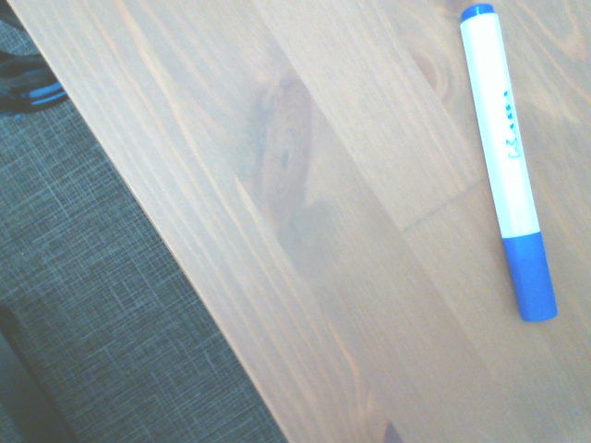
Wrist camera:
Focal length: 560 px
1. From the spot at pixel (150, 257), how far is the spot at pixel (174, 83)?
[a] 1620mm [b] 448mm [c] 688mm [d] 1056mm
c
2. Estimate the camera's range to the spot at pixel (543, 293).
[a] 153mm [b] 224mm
b
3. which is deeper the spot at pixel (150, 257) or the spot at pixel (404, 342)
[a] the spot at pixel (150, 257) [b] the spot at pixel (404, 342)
a
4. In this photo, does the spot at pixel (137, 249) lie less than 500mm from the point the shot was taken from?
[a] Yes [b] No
b
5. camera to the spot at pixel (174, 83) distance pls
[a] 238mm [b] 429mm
a
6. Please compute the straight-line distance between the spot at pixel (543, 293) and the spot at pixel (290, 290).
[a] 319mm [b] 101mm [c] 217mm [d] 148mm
b
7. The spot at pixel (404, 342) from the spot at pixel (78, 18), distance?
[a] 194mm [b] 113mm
a
